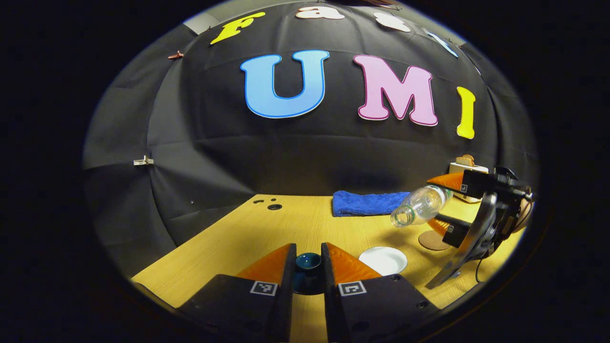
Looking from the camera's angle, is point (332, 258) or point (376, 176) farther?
point (376, 176)

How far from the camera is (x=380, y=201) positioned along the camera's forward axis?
20.36 inches

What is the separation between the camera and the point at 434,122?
414mm

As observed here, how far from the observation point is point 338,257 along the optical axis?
109 millimetres

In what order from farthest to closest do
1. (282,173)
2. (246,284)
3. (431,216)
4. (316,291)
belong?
(282,173), (431,216), (316,291), (246,284)

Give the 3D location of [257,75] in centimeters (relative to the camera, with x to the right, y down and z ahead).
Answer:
(-17.9, -39.8, 41.6)

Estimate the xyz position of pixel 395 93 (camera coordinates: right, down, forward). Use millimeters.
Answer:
(307, -327, 407)

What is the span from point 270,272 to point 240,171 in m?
0.584

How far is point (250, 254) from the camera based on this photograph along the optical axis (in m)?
0.264

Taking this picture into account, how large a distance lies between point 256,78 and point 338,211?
1.922 ft

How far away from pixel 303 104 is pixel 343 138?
0.187 m

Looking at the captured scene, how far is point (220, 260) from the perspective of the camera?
22.7 cm

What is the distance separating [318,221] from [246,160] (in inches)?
14.91

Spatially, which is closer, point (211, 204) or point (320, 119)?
point (320, 119)

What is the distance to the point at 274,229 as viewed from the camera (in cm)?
38.5

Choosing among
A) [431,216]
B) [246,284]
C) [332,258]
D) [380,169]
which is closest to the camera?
[246,284]

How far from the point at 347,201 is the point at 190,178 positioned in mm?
671

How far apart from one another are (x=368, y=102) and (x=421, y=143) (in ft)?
0.889

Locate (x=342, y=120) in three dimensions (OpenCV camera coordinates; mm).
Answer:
(112, -202, 475)

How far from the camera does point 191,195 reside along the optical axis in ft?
1.813

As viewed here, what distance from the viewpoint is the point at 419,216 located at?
6.01 inches

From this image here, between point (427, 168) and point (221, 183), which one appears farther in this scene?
point (221, 183)

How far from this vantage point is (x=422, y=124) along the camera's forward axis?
16.91 inches
